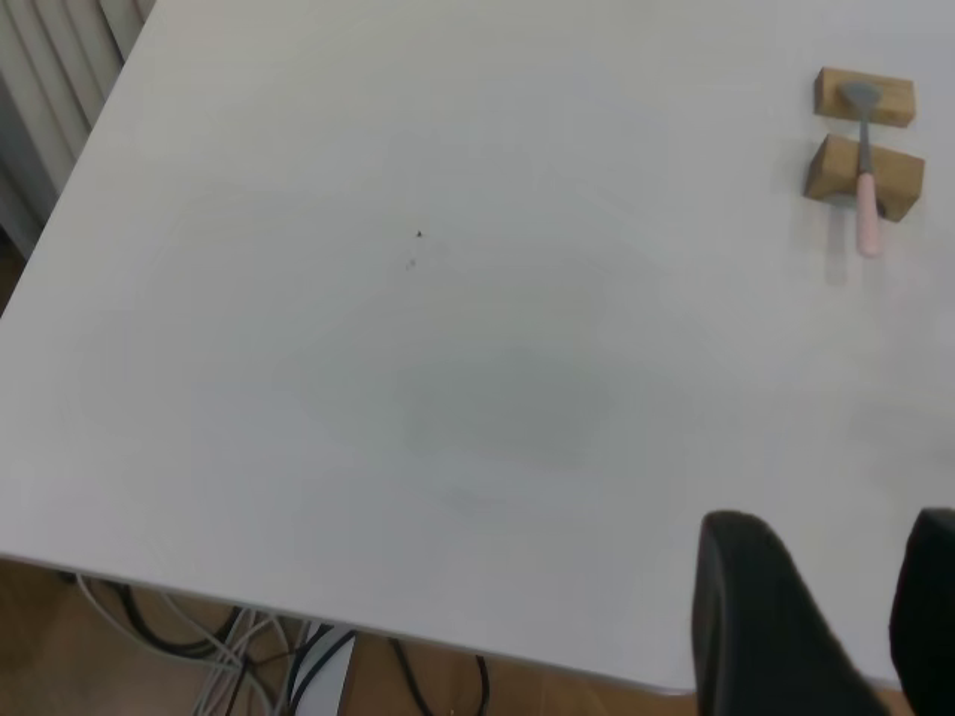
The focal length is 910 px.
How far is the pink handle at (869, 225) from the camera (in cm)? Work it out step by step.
Physical span: about 5.2 cm
Edge pixels: (869, 173), (869, 257)
Span in the image = 257 - 173 = 84 px
Distance from the camera = focal length * physical span / span in the image = 910 * 5.2 / 84 = 56.3 cm
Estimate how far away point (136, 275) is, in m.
0.546
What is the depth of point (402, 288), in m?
0.547
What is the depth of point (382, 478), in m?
0.493
